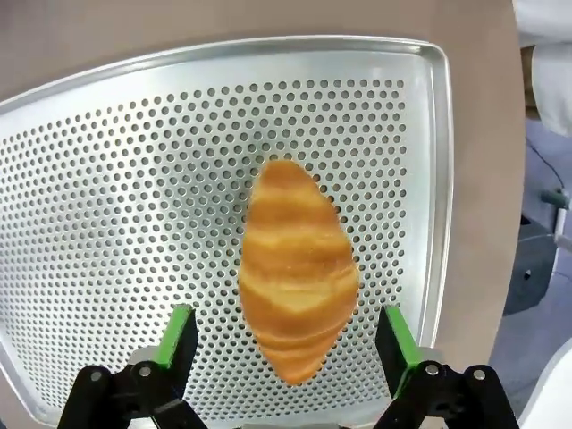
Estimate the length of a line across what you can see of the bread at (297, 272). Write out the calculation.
Actual size ~ 6.5 cm
Edges: (240, 266), (358, 280)
Size in pixels = sqrt((358 - 240)**2 + (280 - 266)**2) = 119 px
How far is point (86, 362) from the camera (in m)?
0.21
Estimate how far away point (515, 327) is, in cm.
139.4
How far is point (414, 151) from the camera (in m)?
0.19
